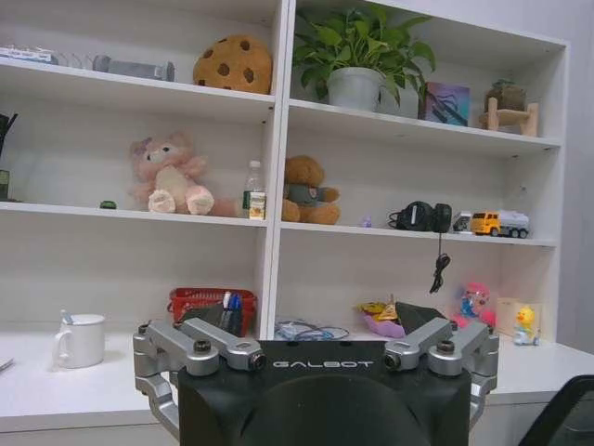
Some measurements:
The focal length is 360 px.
Prompt: depth of pixel (160, 69)
(in m) Reply in plain English.
Response: Estimated at 1.018 metres.

Prompt: What's the distance to pixel (573, 27) from the camera position? (in m) Reply in plain English.
Response: Around 1.547 metres.

Prompt: is pixel (21, 411) closer than 2 metres to the camera
Yes or no?
Response: yes

Prompt: How far is pixel (76, 236) from me, looking through this camera? (in m) Reply in plain English.
Response: About 1.104 metres from the camera.

Prompt: I'd like the distance from the camera to pixel (243, 46). (in m) Reply in plain English.
Response: Around 1.083 metres.

Prompt: distance from camera to pixel (342, 320)? (in m) Reply in plain English.
Response: About 1.317 metres.

